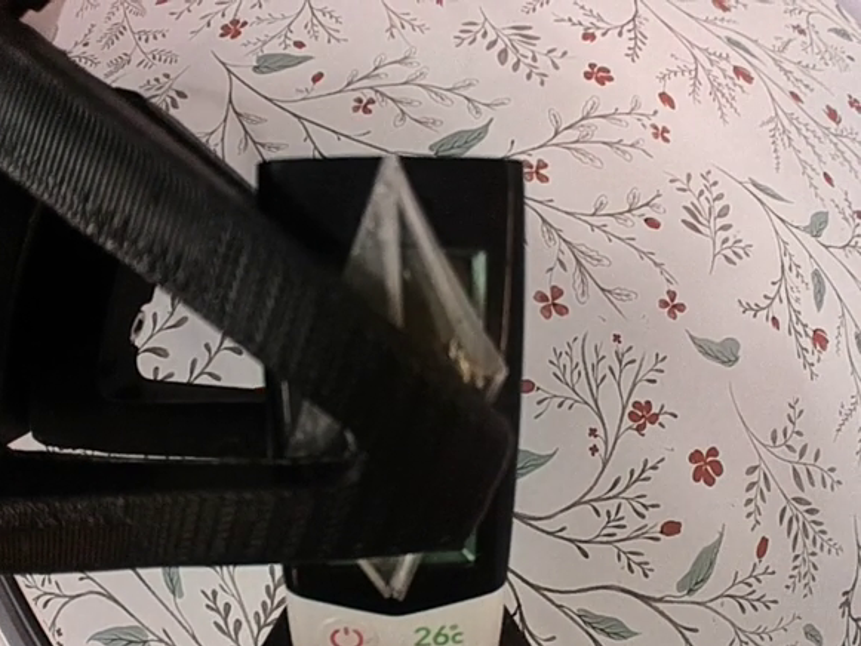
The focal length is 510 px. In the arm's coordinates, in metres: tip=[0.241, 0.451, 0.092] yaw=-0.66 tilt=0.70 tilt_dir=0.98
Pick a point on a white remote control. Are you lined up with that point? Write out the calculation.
White remote control: pixel (394, 637)
Going straight down, the gripper lands at: (395, 610)
Error right in the image: about 0.002 m
Error up in the image: about 0.007 m, ignoring height (the point only appears below the landing spot because of the viewpoint)
Image right, in the arm's axes = (cos(yaw), sin(yaw)) = (cos(-0.66), sin(-0.66)) = (0.790, -0.613)
Image up, in the arm's axes = (-sin(yaw), cos(yaw)) = (0.613, 0.790)
Move = error right * image right + error up * image up = 0.002 * (0.790, -0.613) + 0.007 * (0.613, 0.790) = (0.006, 0.004) m
Goal = tip + move = (0.241, 0.451) + (0.006, 0.004) = (0.247, 0.455) m
Distance to move = sqrt(0.006^2 + 0.004^2) = 0.007 m
Lined up (within 0.02 m)? 0.007 < 0.02, so yes
